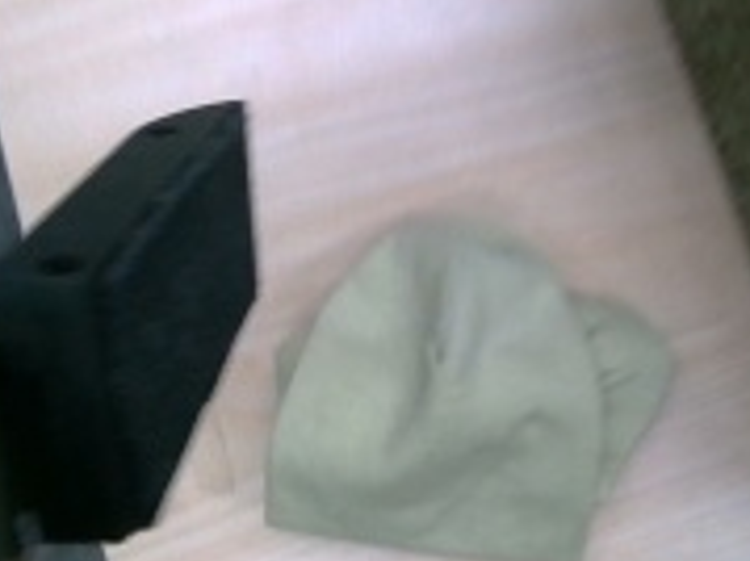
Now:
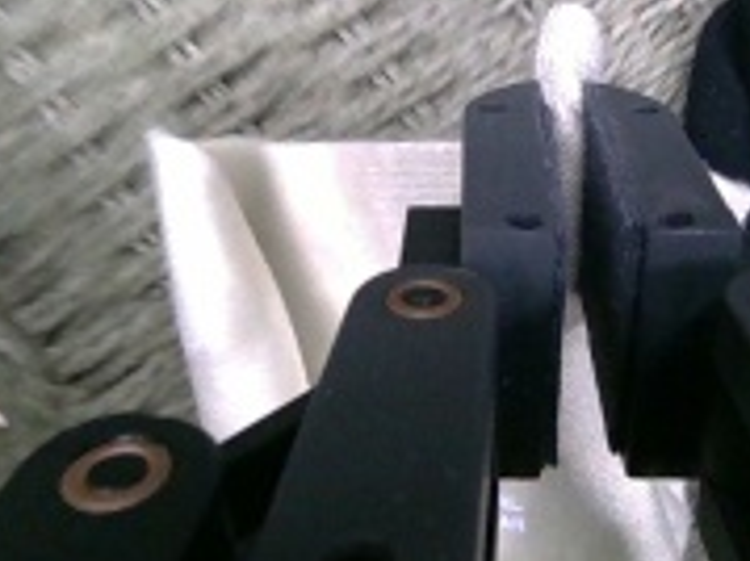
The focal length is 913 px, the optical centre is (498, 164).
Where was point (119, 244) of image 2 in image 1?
out of view
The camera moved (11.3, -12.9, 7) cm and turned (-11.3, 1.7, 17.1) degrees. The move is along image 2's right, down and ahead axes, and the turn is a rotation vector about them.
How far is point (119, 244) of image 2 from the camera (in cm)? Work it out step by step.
Same point in image 1: out of view, so can't triangulate
Estimated depth: about 16.9 cm
